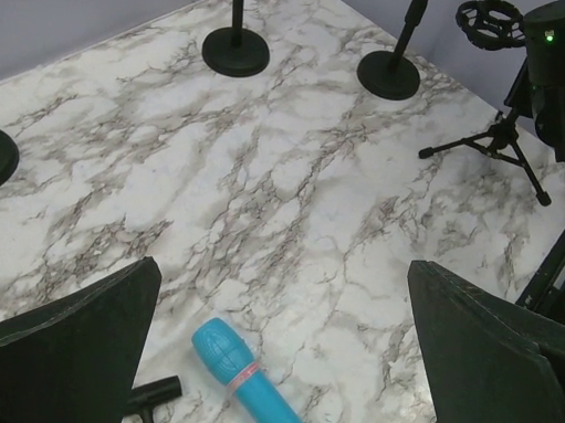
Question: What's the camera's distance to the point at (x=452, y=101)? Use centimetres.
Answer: 73.4 centimetres.

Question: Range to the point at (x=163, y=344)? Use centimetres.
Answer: 46.1 centimetres.

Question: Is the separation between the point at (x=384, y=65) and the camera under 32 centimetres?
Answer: No.

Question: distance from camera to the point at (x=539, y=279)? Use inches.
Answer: 22.2 inches.

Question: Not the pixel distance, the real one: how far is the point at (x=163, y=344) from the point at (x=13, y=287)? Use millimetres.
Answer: 172 millimetres.

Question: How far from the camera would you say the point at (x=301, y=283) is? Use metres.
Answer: 0.518 metres.

